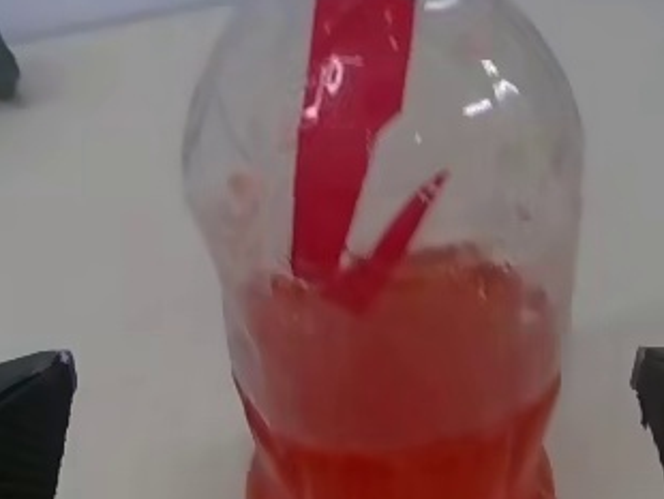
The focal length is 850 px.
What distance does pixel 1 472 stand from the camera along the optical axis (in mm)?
75

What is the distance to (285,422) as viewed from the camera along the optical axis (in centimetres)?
13.2

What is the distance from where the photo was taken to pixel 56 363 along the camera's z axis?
95 mm

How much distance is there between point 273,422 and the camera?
135mm

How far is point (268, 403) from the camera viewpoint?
0.440ft

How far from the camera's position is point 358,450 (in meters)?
0.13

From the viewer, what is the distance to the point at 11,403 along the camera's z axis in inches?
3.13
